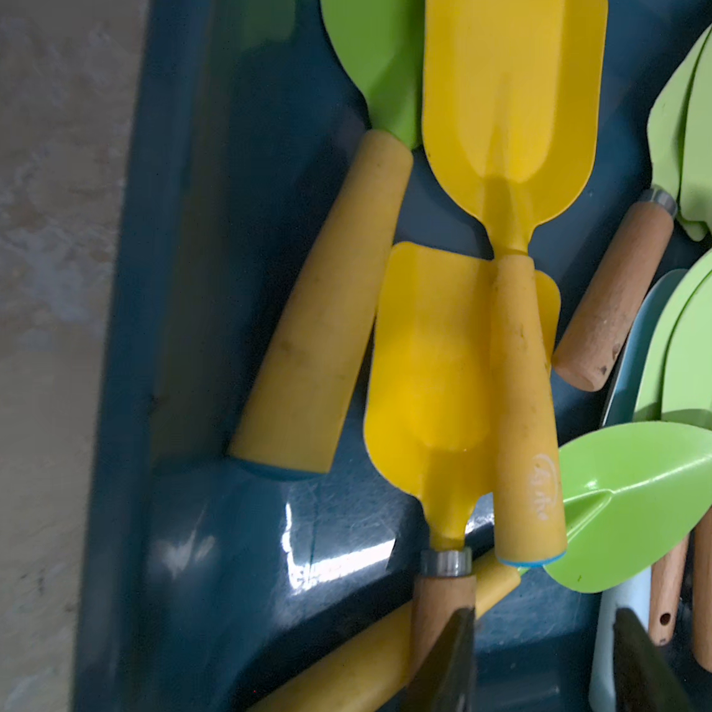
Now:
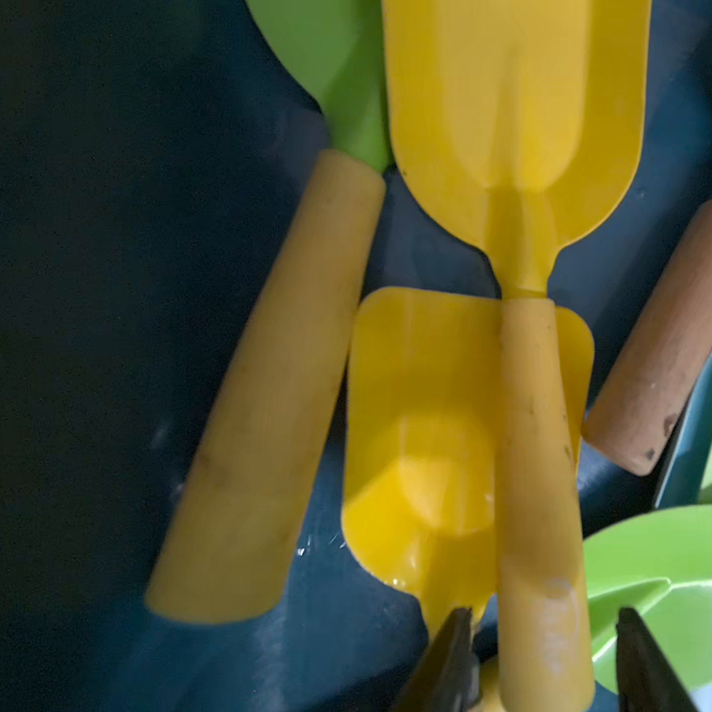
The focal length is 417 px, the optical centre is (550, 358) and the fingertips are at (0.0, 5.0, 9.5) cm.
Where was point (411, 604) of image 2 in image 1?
[413, 504]
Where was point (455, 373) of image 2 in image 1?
[457, 315]
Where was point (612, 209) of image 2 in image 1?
[572, 200]
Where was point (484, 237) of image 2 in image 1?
[482, 211]
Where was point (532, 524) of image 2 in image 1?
[524, 413]
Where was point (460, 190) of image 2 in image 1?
[465, 175]
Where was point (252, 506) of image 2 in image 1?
[322, 382]
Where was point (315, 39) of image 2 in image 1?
[370, 50]
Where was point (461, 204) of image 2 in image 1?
[466, 185]
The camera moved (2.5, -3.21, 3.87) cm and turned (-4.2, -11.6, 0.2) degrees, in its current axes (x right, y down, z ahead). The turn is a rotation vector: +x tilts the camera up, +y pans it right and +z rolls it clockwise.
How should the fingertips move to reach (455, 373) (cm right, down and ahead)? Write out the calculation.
Match in image 1: (457, 315)
Lens distortion: small
With the camera's turn undone = (457, 315) rotated by (4.2, 11.6, -0.2) degrees = (542, 285)
Shift in y = 285 - 373 = -88 px
Pixels from centre = 285 - 358 = -73 px
Depth = (focal length * move down - pixels from centre * move ahead) / shift = (417 * (-3.21) - (-73) * 3.87) / (-88) = (-1338.57 - (-282.51)) / (-88) = -1056.06 / (-88) = 12.0 cm
Right of the camera = (x - centre x) * depth / focal length = (455 - 550) * 12.0 / 417 = -2.7 cm
Down from the camera = (y - centre y) * depth / focal length = (373 - 358) * 12.0 / 417 = 0.4 cm
From the fingertips = (right, down, depth) - fingertips = (-2.7, 0.4, 12.0) - (0.0, 5.0, 9.5) = (-2.7, -4.6, 2.5) cm
Between the fingers? no
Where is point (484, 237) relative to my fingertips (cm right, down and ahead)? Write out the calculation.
Match in image 1: (482, 211)
Lens distortion: small
With the camera's turn undone = (482, 211) rotated by (4.2, 11.6, -0.2) degrees = (566, 178)
Shift in x = 566 - 484 = 82 px
Pixels from centre = 566 - 550 = 16 px
Depth = (focal length * move right - pixels from centre * move ahead) / shift = (417 * 2.5 - 16 * 3.87) / 82 = (1042.5 - 61.92) / 82 = 980.58 / 82 = 12.0 cm
Right of the camera ≈ -1.9 cm
Down from the camera ≈ -3.2 cm
From the fingertips = (right, down, depth) - fingertips = (-1.9, -3.2, 12.0) - (0.0, 5.0, 9.5) = (-1.9, -8.2, 2.5) cm
Between the fingers? no
